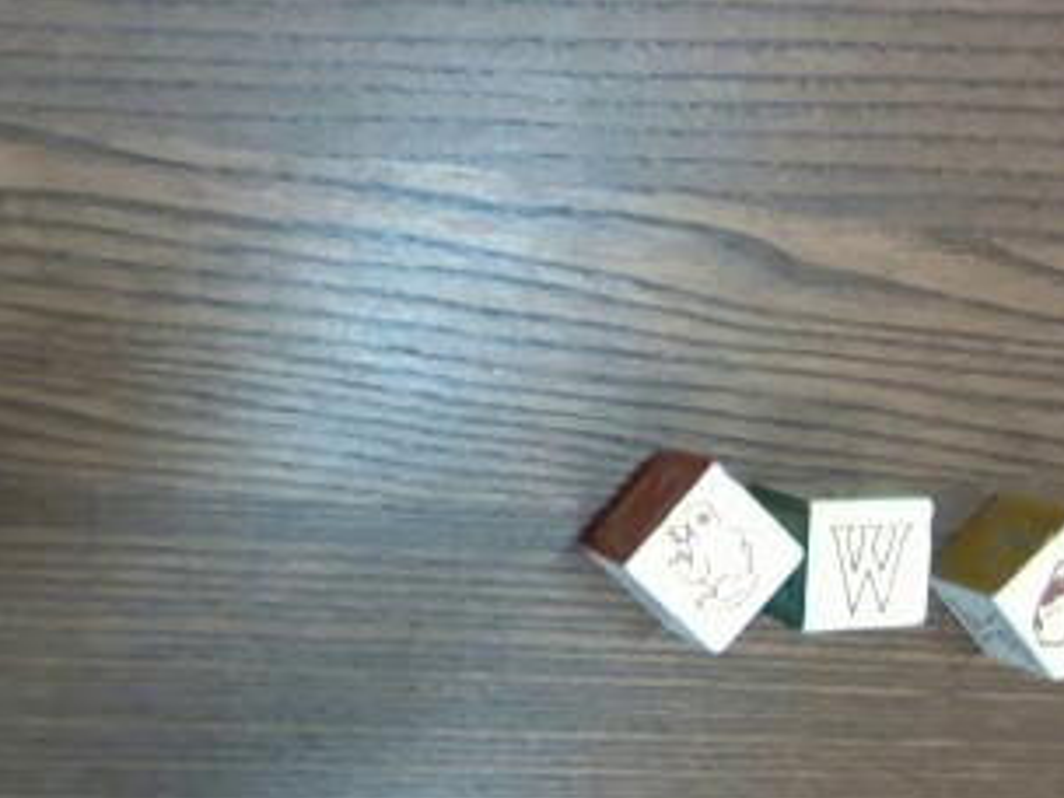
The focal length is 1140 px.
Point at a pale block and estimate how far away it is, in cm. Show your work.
Location: (855, 589)
Opposite edges: (836, 626), (844, 497)
Size in pixels = sqrt((844 - 836)^2 + (626 - 497)^2) = 129 px
Physical size ≈ 2.8 cm
Depth = focal length * physical size / size in pixels = 1140 * 2.8 / 129 = 24.7 cm
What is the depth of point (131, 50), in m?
0.224
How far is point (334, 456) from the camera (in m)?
0.247
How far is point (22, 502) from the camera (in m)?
0.234
